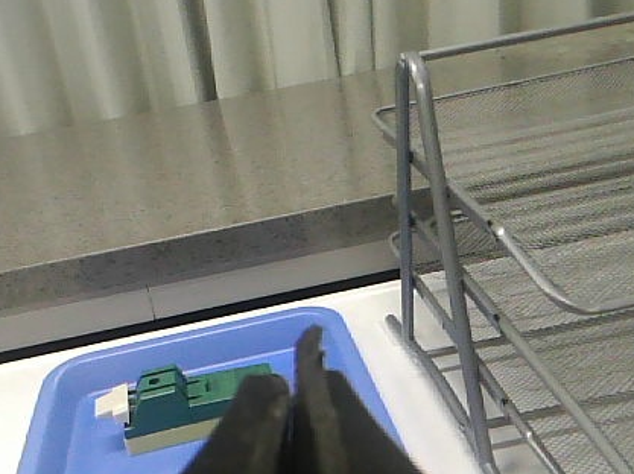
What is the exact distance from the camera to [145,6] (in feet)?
4.007

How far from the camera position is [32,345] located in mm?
733

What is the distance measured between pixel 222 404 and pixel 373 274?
265 mm

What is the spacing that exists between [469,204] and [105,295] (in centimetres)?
42.7

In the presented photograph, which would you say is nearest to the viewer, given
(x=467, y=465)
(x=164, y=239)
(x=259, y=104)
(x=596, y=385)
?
(x=467, y=465)

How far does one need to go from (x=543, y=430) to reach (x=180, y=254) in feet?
1.211

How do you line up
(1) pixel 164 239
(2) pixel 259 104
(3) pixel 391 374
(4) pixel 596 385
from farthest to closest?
1. (2) pixel 259 104
2. (1) pixel 164 239
3. (3) pixel 391 374
4. (4) pixel 596 385

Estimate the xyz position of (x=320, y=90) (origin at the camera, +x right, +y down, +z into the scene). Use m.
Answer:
(0.005, -0.241, 1.229)

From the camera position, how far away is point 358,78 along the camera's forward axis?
1.270 metres

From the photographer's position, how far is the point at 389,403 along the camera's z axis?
0.585m

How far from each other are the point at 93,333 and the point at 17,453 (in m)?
0.171

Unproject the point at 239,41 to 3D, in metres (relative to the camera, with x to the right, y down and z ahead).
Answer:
(-0.133, -0.334, 1.278)

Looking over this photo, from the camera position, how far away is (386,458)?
85mm

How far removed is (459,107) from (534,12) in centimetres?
81.2

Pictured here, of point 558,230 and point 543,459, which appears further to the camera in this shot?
point 558,230

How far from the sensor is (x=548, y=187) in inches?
20.86

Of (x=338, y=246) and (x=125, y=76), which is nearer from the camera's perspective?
(x=338, y=246)

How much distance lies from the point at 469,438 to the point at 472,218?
172 millimetres

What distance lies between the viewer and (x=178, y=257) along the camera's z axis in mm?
721

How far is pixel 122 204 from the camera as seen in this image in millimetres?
830

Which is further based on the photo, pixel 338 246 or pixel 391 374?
pixel 338 246

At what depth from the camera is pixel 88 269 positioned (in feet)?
2.321

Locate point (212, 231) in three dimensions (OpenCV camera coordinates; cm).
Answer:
(-10.1, -0.5, 71.6)
